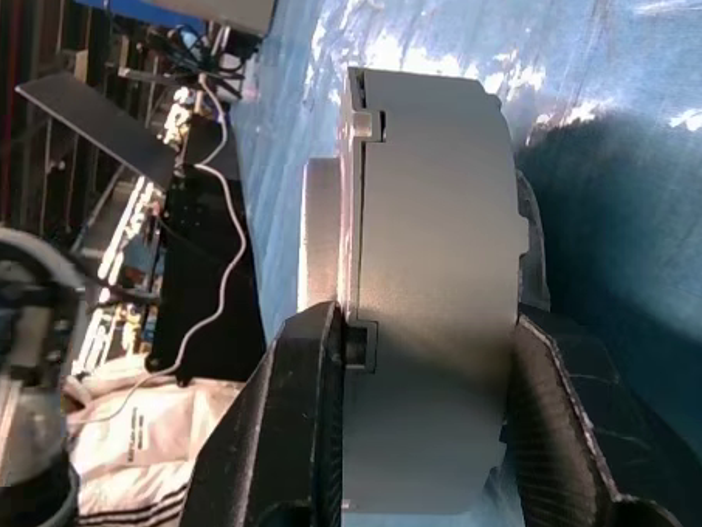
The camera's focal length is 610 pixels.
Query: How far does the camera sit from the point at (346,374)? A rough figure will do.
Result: 0.09 metres or so.
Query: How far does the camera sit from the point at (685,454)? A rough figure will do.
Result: 0.06 metres or so.
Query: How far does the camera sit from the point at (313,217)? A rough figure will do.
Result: 0.11 metres or so.
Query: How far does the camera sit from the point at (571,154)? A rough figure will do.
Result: 0.13 metres or so.
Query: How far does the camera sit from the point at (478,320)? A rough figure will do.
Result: 0.09 metres or so.
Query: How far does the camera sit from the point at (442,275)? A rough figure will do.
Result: 0.09 metres or so.
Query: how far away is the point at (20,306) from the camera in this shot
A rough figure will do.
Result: Roughly 0.26 metres from the viewpoint.
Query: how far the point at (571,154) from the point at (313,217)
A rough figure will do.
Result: ~0.06 metres
